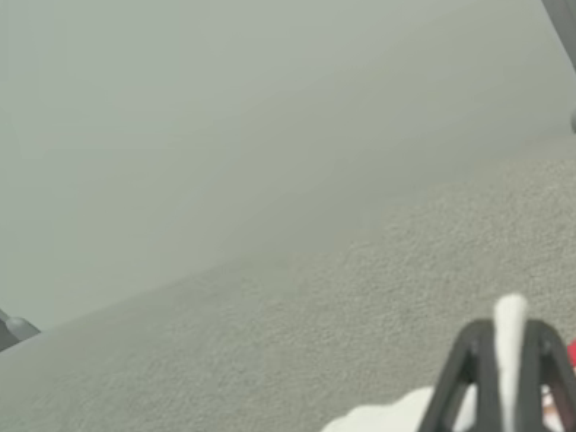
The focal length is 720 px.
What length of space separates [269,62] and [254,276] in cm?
35.6

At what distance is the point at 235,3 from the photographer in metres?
0.741

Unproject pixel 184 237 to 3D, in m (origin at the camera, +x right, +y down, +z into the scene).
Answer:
(-0.122, 0.028, 0.976)

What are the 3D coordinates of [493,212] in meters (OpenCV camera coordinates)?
(0.096, -0.003, 0.337)

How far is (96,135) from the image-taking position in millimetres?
925

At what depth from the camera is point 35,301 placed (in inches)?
47.86

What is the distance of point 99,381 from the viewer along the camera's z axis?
1.556ft

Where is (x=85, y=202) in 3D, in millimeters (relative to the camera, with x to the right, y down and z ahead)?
(-238, -13, 1008)

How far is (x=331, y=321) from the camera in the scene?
345 millimetres

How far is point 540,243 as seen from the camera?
0.937ft

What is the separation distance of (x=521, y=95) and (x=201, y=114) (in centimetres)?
34.6

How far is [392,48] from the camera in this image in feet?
2.270

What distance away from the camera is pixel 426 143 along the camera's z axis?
73.3cm

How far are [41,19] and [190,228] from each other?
0.266m

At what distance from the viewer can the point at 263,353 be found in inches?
14.17
